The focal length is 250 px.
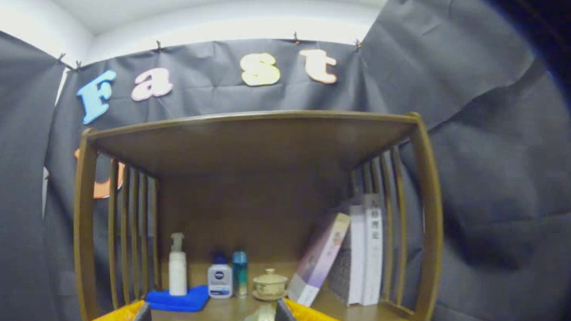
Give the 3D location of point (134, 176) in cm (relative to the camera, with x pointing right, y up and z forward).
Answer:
(-33.1, -3.1, 48.5)

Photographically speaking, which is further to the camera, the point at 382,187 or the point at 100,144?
the point at 382,187

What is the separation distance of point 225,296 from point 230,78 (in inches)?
45.58

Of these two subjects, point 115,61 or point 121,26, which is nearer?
point 115,61

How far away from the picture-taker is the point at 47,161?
841 mm

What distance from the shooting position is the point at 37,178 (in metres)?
0.754

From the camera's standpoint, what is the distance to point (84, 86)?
1.102m

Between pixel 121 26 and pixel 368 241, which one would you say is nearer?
pixel 368 241

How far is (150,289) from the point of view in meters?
0.455

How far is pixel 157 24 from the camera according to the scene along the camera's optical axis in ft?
5.117

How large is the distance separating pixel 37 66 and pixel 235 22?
1.351 metres

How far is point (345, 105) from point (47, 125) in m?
1.569

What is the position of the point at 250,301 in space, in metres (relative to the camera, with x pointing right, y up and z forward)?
(-0.065, -0.372, 0.494)

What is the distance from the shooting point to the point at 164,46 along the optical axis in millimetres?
1383

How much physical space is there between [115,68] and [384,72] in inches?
59.89

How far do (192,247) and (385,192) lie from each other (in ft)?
1.622

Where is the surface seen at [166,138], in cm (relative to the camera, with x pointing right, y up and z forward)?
(-19.3, 4.8, 38.4)

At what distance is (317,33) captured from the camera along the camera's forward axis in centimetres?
152.0

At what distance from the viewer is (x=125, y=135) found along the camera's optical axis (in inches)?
13.62

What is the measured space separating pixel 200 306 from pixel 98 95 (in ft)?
4.449

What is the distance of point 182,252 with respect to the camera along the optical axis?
1.760 feet

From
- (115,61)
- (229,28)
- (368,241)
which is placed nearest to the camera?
(368,241)

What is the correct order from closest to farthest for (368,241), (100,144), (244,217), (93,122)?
(100,144) → (368,241) → (244,217) → (93,122)
